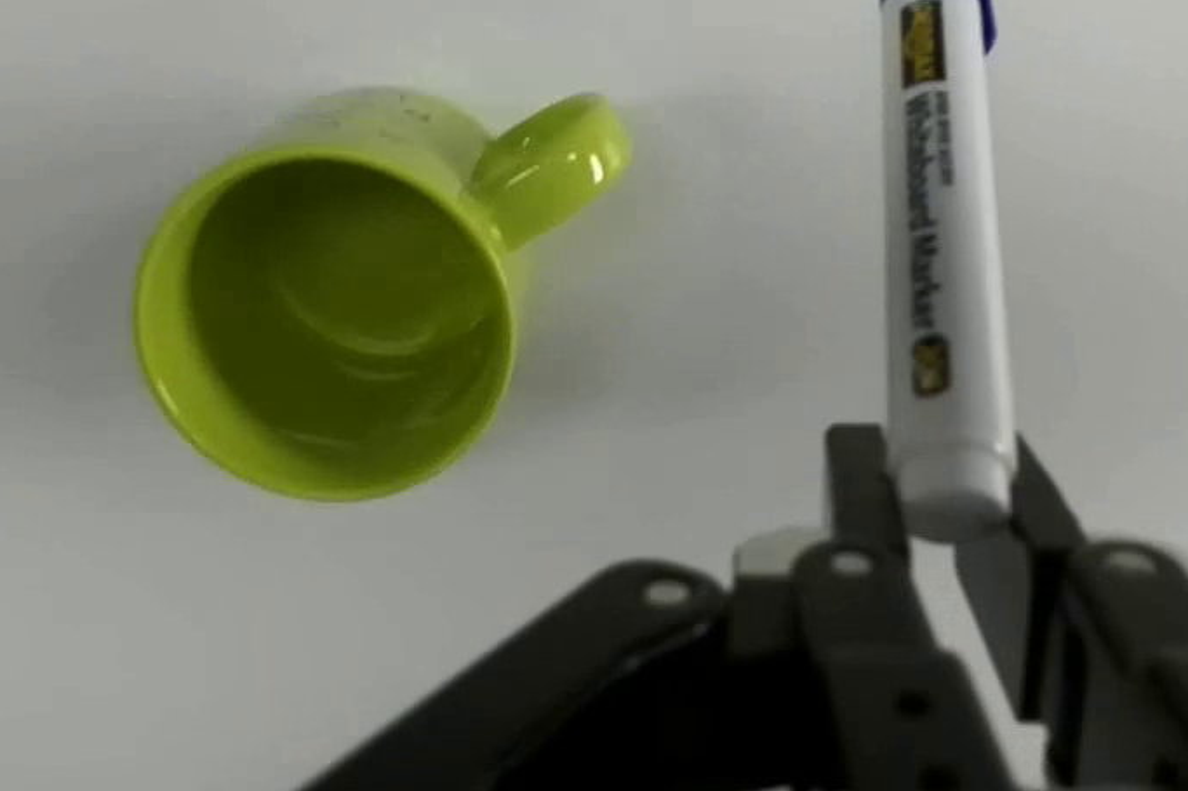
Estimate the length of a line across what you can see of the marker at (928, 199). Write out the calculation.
Actual size ≈ 1.5 cm
Edge pixels: (883, 202), (996, 196)
Size in pixels = √((996 − 883)² + (202 − 196)²) = 113 px
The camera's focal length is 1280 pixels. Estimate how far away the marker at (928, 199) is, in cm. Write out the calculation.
Depth = focal length × actual size ÷ size in pixels = 1280 × 1.5 ÷ 113 = 17.0 cm
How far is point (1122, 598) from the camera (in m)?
0.122
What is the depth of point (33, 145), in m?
0.362
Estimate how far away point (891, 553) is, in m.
0.133
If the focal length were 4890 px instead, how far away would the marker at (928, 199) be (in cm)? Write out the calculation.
Depth = focal length × actual size ÷ size in pixels = 4890 × 1.5 ÷ 113 = 64.9 cm
